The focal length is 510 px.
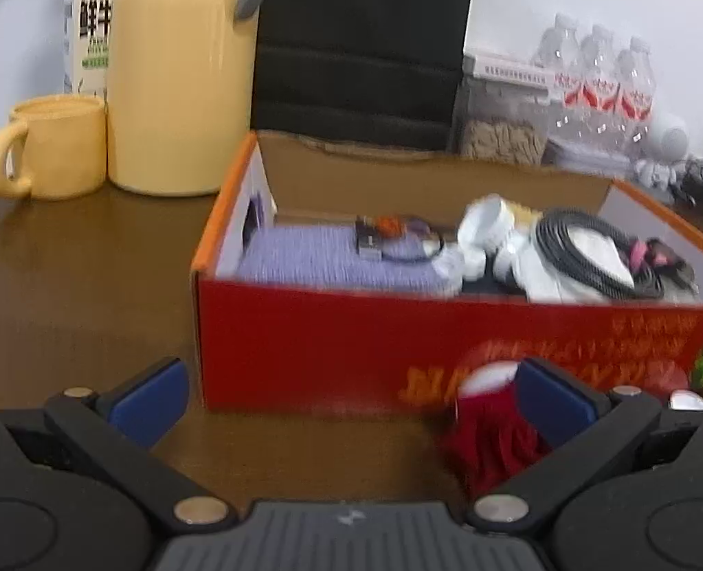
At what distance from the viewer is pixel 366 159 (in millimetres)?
404

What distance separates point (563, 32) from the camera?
59.3 centimetres

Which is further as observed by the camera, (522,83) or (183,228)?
(522,83)

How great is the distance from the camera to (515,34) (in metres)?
0.620

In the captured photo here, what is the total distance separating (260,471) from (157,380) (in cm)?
10.1

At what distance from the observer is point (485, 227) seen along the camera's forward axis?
1.085 feet

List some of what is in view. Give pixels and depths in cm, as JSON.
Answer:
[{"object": "milk carton", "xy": [88, 23], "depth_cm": 42.4}, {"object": "yellow mug", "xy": [47, 146], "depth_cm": 37.8}, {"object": "black paper bag", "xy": [363, 16], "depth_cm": 50.7}, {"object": "purple knitted cloth", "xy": [328, 252], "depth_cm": 26.8}, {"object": "red cardboard box", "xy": [465, 338], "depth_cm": 21.2}, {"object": "yellow thermos jug", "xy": [184, 49], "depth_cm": 37.8}]

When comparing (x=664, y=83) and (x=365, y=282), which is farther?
(x=664, y=83)

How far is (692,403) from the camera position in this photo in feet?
0.804

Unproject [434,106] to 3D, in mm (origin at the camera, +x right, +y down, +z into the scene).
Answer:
(95, -202, 552)

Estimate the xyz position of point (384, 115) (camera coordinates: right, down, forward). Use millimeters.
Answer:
(37, -192, 557)

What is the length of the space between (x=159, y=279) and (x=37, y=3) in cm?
56.0

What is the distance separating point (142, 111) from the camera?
39.9 centimetres

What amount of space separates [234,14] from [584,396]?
1.323 feet

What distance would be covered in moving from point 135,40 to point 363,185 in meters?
0.234

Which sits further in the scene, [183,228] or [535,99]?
[535,99]

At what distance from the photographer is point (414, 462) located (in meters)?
0.216

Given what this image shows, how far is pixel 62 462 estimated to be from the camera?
8.3 centimetres
